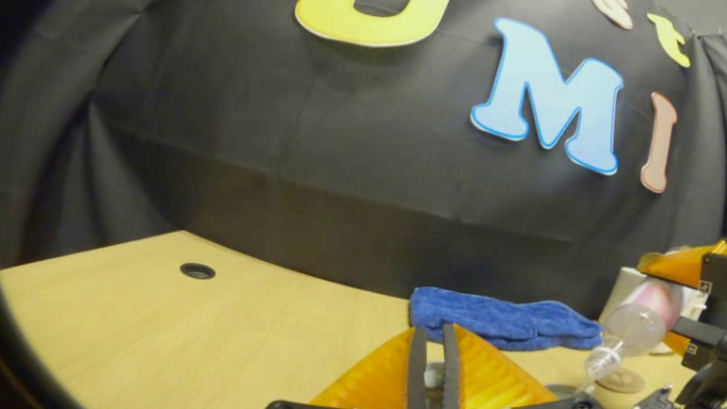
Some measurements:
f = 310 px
Input: For the spot at (288, 372) and the spot at (493, 95), which is farther from the camera?
Output: the spot at (493, 95)
Input: Could you estimate how far the spot at (650, 376) is from the camera? I need it in cm.
Output: 22.9 cm
Input: For the log: distance between the spot at (599, 136) and the spot at (193, 269)? I need it in cm.
Output: 86.6 cm
Input: What's the front-to-back distance from the spot at (193, 269) to the spot at (483, 71), relative to the camera? I need it in cm.
Output: 9.3 cm
Input: what is distance of the spot at (599, 136) to the camera
I need it in cm.
Output: 50.9 cm
Input: what's the real distance the spot at (288, 372) to the spot at (493, 95)
I need it in cm.
Output: 61.4 cm
Input: How far is the spot at (606, 89) from me, looking through this camera? I need it in cm.
Output: 50.0 cm
